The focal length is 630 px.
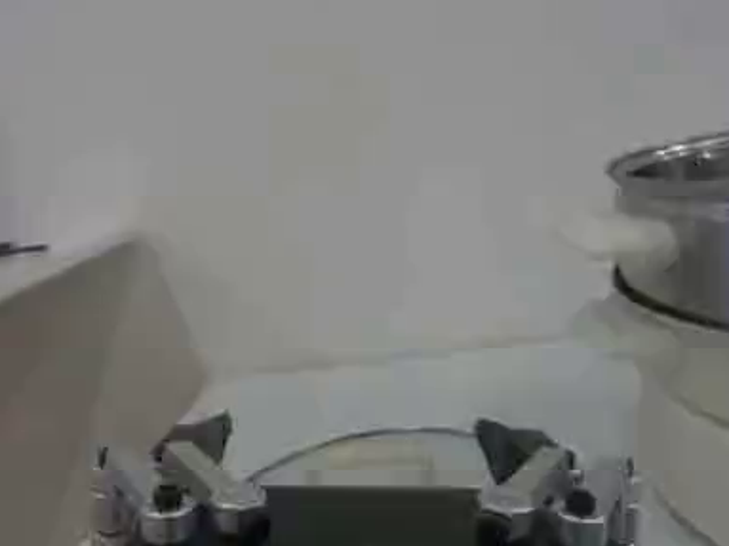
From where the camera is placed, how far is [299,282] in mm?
767

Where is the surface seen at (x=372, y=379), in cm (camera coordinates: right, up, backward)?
(0.7, -12.1, -71.4)

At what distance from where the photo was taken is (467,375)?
681 millimetres

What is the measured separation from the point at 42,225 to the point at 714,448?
2.544 ft

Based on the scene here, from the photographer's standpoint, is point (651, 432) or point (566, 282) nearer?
point (651, 432)

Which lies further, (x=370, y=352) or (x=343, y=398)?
(x=370, y=352)

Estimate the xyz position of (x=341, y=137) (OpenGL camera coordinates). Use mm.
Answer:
(-27, 153, -710)

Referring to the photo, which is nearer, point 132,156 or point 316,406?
point 316,406

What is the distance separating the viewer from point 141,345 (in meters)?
0.820

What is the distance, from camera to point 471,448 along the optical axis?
1.777 feet

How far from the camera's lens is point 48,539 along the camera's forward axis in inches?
30.03

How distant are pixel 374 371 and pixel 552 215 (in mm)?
265

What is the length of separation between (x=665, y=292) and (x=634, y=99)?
371 millimetres

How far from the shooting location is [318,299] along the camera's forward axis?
0.769 m

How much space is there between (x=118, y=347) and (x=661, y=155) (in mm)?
667

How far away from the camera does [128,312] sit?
2.659ft

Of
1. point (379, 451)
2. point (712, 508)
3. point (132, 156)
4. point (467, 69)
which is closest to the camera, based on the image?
point (712, 508)

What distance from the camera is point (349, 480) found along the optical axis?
20.89 inches

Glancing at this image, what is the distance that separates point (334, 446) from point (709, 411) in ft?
1.097

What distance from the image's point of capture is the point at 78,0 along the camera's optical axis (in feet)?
2.337

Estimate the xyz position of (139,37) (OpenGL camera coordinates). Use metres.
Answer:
(-0.262, 0.275, -0.713)

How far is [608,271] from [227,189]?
0.446 meters

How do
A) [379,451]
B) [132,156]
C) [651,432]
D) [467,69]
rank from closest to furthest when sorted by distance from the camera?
1. [651,432]
2. [379,451]
3. [467,69]
4. [132,156]
